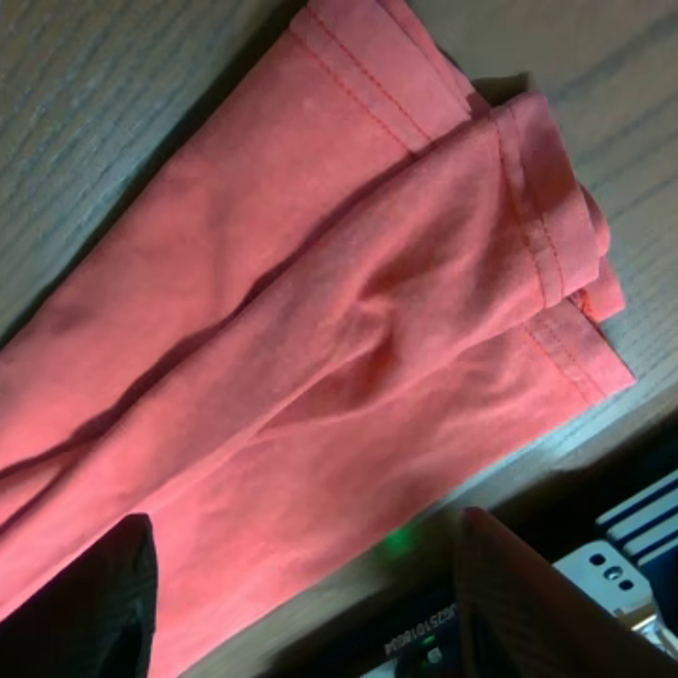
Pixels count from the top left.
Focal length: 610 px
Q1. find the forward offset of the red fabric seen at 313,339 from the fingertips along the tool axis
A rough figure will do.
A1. 0.10 m

